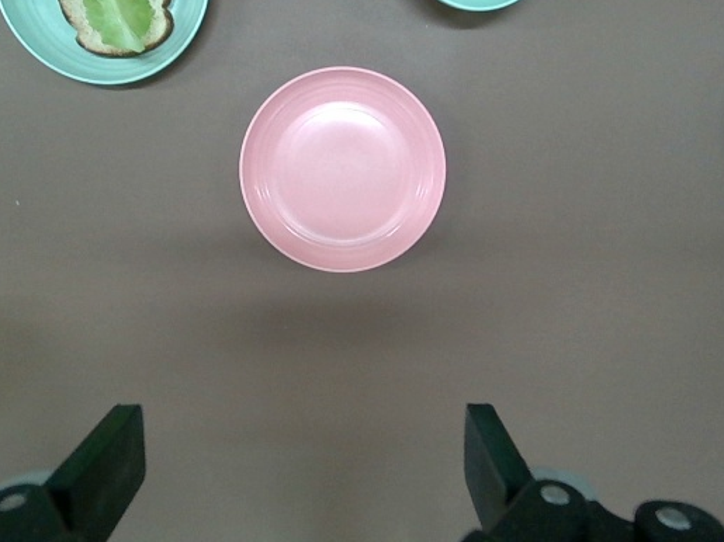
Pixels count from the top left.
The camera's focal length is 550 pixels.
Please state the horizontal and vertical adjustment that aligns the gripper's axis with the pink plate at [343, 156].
right: 13 millimetres / up: 83 millimetres
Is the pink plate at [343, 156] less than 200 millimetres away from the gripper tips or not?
no
